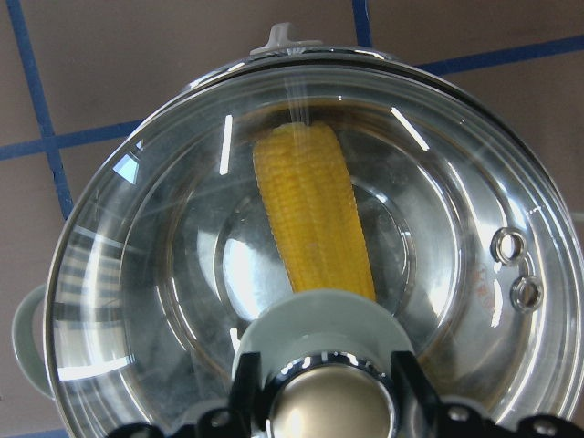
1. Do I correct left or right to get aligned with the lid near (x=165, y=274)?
left
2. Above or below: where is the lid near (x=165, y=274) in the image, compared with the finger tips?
above
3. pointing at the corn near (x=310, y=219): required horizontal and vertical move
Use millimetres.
left: 3 mm; up: 52 mm
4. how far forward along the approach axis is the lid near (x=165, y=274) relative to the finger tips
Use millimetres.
approximately 86 mm
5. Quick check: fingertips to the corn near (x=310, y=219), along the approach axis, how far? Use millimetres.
approximately 73 mm
